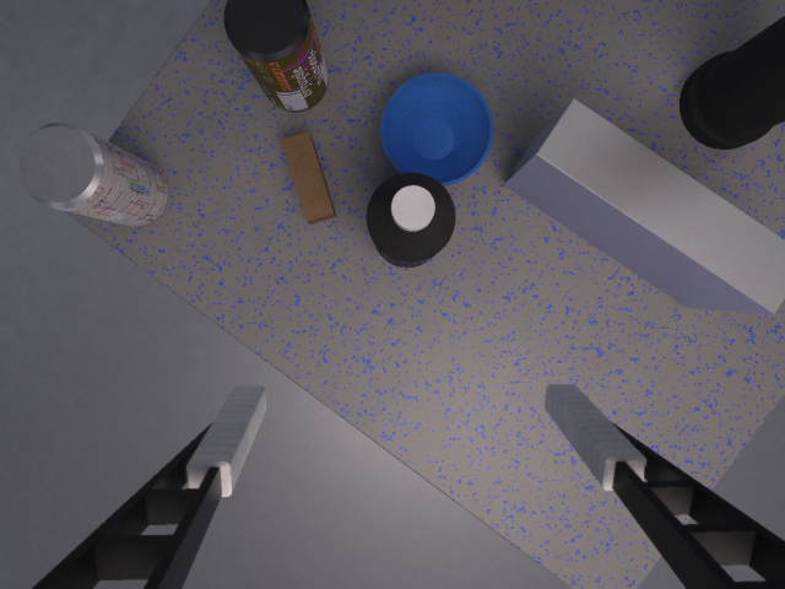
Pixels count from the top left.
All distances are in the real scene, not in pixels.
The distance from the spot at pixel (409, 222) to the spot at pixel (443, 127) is 199 millimeters.
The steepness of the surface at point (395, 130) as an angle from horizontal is 47°.
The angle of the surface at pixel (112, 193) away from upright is 0°.
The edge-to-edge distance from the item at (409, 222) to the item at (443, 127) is 8 millimeters.
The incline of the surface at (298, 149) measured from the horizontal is 0°.
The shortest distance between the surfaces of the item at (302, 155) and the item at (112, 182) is 123 millimeters.
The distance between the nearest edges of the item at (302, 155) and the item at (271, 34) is 27 millimeters.
